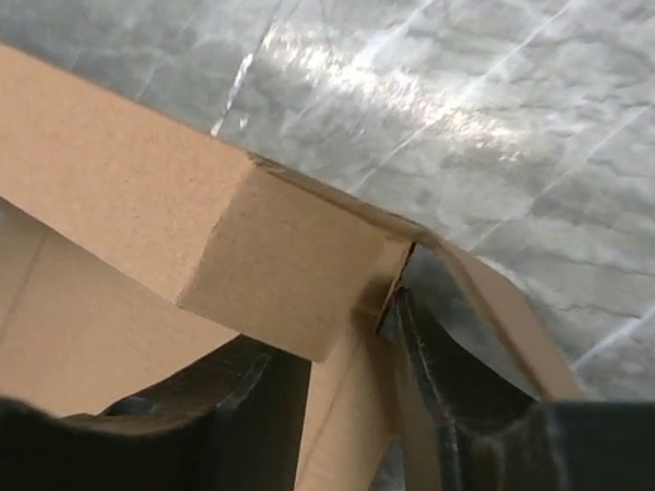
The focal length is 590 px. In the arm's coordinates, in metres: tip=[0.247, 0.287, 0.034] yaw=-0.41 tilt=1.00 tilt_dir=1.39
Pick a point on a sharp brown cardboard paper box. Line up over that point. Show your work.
Sharp brown cardboard paper box: at (152, 240)
Spot straight below the gripper: (350, 302)
Gap right in the picture ≈ -0.006 m
Gap up in the picture ≈ 0.012 m
Picture right, in the arm's axes = (cos(yaw), sin(yaw)) = (cos(-0.41), sin(-0.41)) = (0.917, -0.399)
Picture up, in the arm's axes = (-sin(yaw), cos(yaw)) = (0.399, 0.917)
Move = gap right × picture right + gap up × picture up = -0.006 × (0.917, -0.399) + 0.012 × (0.399, 0.917) = (-0.001, 0.013) m
Target = tip + move = (0.247, 0.287) + (-0.001, 0.013) = (0.246, 0.300) m
Distance to move = √((-0.001)² + 0.013²) = 0.013 m
Lined up before the move (within 0.02 m)? 0.013 < 0.02, so yes
